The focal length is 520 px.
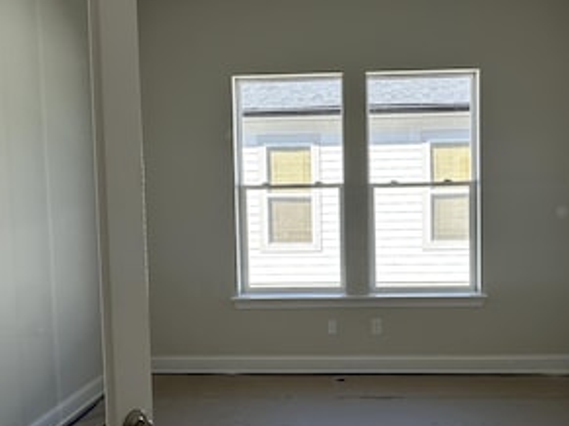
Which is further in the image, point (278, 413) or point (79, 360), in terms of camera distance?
point (278, 413)

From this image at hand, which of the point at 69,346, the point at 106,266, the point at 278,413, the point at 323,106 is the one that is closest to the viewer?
the point at 106,266

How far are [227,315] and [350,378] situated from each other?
110 cm

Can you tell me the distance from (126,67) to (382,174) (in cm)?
313

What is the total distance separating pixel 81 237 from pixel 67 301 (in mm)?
211

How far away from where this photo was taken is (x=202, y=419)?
3402 mm

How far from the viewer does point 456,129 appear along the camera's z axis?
13.1 ft

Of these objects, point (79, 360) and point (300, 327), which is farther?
point (300, 327)

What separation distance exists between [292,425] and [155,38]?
121 inches

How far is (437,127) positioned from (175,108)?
81.7 inches

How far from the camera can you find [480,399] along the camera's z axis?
11.2 feet

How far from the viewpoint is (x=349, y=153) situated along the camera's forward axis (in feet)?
13.4

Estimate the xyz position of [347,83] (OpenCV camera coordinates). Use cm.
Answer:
(51, -101, 405)

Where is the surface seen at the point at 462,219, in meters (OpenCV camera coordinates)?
(1.43, 0.05, 4.00)

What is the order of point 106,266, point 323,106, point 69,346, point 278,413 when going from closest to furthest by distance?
point 106,266, point 69,346, point 278,413, point 323,106

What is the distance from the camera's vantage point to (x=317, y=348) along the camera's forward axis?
414cm

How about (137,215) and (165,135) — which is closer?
(137,215)

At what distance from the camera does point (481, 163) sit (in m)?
3.89

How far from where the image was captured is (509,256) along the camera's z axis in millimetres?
3894

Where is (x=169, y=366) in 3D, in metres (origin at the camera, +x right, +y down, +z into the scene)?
(-0.89, 1.24, 4.34)

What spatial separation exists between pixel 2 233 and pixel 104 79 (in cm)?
67

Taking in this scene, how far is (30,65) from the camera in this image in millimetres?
1439

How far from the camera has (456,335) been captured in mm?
3960
